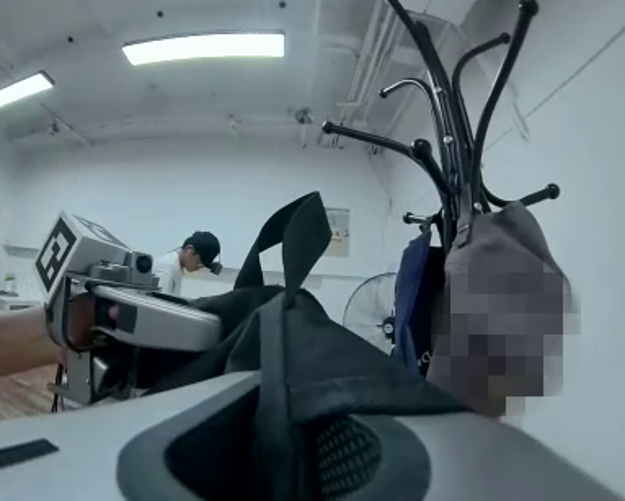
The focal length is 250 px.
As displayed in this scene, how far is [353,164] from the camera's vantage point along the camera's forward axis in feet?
9.294

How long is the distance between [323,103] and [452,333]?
2.604 m

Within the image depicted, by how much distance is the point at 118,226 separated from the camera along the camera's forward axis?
2.324 m

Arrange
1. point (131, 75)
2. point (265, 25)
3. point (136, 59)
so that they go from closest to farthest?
point (136, 59) → point (265, 25) → point (131, 75)

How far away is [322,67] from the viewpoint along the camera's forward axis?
6.215 ft

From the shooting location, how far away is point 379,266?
269.3cm

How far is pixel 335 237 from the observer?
2.667 metres

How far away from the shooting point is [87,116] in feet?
6.809

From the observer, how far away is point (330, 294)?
257.5 centimetres

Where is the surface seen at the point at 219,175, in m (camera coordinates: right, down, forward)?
(-1.033, -0.852, 2.575)

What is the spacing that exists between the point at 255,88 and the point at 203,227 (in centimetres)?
152.6

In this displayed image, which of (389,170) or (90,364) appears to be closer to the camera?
(90,364)

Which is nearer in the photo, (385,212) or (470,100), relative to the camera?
(470,100)

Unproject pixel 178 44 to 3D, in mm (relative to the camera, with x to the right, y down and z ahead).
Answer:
(-876, -1425, 1245)

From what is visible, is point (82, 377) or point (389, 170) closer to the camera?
point (82, 377)

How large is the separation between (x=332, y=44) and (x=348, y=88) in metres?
0.500

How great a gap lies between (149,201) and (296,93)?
1984mm

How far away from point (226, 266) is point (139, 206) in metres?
1.275

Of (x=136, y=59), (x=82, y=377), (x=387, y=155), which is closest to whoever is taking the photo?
(x=82, y=377)

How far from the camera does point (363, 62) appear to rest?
1.760 meters

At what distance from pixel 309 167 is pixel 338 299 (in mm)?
1510

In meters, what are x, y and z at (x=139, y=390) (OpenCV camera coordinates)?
(-0.150, 0.126, 0.168)

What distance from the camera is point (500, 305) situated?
196mm
